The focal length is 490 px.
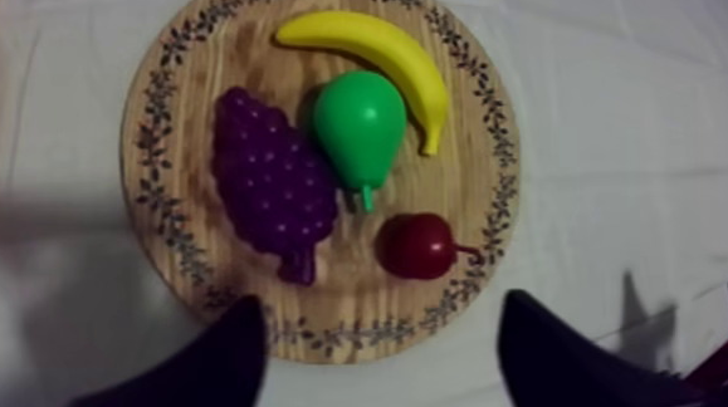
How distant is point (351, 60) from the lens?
15.18 inches

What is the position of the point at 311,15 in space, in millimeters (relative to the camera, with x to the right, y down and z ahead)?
(-40, -142, 347)

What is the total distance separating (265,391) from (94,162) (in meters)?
0.207

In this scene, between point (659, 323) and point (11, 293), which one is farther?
point (659, 323)

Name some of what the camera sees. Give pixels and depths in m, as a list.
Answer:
- board [143, 155]: 0.311 m
- pear [358, 123]: 0.321 m

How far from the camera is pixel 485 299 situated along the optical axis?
41.2 cm

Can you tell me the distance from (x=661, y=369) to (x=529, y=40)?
0.432 meters

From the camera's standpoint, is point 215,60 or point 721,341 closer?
point 215,60

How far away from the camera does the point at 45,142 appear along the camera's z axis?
11.69 inches

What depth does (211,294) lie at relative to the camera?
320mm

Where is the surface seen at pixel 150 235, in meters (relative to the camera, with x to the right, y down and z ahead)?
(-0.145, 0.022, 0.307)

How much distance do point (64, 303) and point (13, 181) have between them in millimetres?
96

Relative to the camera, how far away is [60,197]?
11.71 inches

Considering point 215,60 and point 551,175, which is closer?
point 215,60

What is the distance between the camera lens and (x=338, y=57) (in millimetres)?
382

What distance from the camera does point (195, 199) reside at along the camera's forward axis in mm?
326

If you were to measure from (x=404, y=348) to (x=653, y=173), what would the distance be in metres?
0.397

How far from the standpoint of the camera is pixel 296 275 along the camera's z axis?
319 millimetres
